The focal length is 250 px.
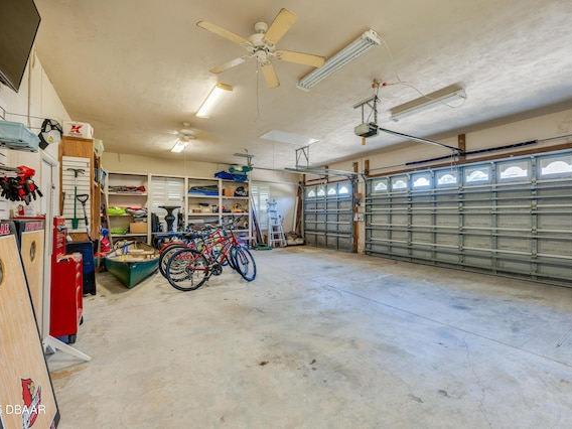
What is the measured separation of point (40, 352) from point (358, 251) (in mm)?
7547

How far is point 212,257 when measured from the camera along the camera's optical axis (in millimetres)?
4429

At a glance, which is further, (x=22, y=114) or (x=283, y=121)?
(x=283, y=121)

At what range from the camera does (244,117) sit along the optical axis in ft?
15.4

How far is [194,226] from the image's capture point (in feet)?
18.2

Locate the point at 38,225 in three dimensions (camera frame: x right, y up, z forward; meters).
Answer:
(-1.91, -0.08, 1.98)

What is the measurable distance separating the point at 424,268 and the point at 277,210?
553cm

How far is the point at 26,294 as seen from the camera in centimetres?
149

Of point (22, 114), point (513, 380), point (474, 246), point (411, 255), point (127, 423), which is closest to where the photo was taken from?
point (127, 423)

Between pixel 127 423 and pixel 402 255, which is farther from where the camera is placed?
pixel 402 255

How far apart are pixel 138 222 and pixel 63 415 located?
261 inches

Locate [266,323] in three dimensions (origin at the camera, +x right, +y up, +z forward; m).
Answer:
(-0.22, -1.21, 2.82)

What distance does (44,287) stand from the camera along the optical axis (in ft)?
6.78

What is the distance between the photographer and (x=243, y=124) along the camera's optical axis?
5058 millimetres

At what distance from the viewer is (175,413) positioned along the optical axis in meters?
1.55

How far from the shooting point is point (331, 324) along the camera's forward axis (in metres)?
2.81

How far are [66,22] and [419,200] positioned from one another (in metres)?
6.85

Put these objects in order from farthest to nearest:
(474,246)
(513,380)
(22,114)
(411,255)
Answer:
1. (411,255)
2. (474,246)
3. (22,114)
4. (513,380)

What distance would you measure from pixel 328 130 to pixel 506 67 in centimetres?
289

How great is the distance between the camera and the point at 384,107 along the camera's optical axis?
422cm

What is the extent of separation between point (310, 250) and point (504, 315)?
5.87 meters

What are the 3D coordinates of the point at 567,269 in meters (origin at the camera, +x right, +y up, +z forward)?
(4.86, -0.95, 4.36)

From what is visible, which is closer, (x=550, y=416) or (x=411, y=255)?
(x=550, y=416)
